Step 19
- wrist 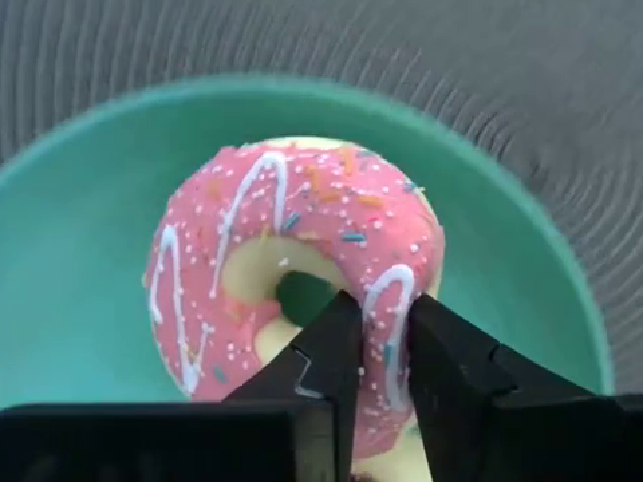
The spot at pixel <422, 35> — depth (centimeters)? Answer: 13.1 centimeters
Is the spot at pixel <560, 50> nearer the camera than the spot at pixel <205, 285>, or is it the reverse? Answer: the spot at pixel <205, 285>
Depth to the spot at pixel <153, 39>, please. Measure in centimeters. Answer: 13.3 centimeters
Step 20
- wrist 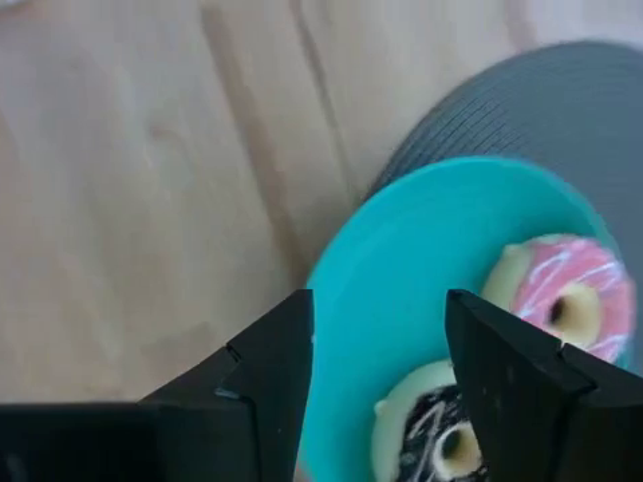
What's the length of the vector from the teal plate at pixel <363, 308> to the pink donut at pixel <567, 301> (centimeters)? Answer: 10.3 centimeters
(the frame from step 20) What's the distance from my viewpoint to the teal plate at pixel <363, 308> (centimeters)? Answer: 22.1 centimeters
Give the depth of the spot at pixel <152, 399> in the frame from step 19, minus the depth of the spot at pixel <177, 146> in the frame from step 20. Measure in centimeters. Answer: -5.0 centimeters
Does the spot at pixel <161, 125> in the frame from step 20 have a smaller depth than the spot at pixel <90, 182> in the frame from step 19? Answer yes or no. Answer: no
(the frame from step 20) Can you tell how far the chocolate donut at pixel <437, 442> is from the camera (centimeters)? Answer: 19.1 centimeters
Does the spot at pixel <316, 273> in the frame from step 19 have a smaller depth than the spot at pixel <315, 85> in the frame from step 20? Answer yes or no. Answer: yes
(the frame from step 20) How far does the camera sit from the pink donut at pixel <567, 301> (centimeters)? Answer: 21.3 centimeters
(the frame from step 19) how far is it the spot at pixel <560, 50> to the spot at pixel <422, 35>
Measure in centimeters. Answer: 4.4 centimeters
